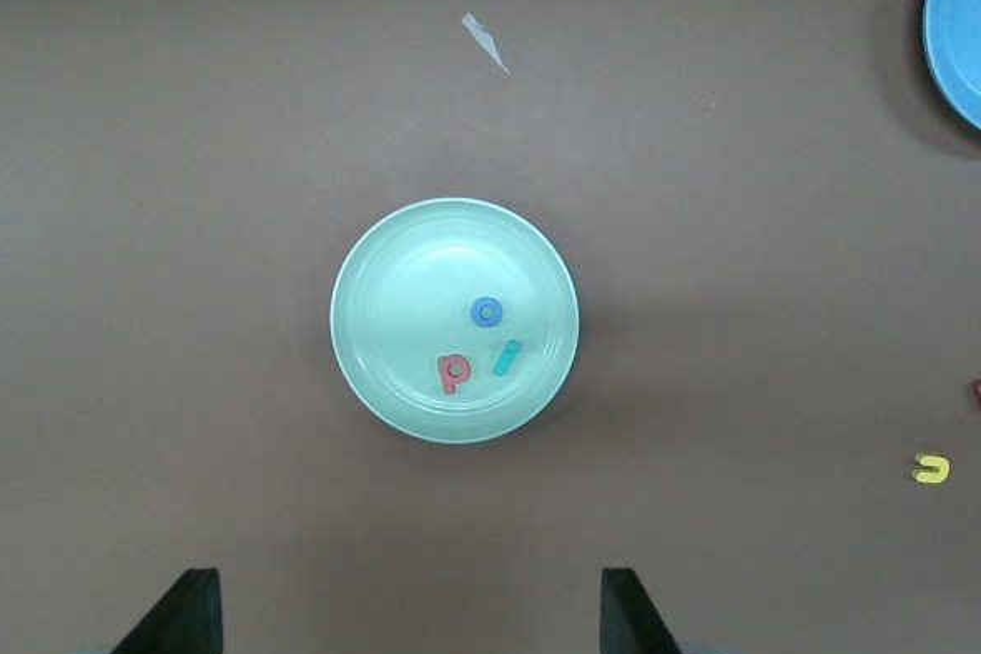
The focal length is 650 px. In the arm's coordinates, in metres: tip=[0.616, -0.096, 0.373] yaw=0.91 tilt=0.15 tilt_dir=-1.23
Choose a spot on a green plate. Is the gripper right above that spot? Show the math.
Green plate: at (454, 305)
Where the gripper would land: (477, 318)
Error right in the picture ≈ -0.019 m
Error up in the picture ≈ 0.011 m
Picture right, in the arm's axes = (cos(yaw), sin(yaw)) = (cos(0.91), sin(0.91)) = (0.614, 0.790)
Picture up, in the arm's axes = (-sin(yaw), cos(yaw)) = (-0.790, 0.614)
Move = error right × picture right + error up × picture up = -0.019 × (0.614, 0.790) + 0.011 × (-0.790, 0.614) = (-0.020, -0.008) m
Target = tip + move = (0.616, -0.096) + (-0.020, -0.008) = (0.596, -0.104) m
Length of the move = √((-0.020)² + (-0.008)²) = 0.022 m
Lined up (within 0.02 m)? 0.022 ≥ 0.02, so no
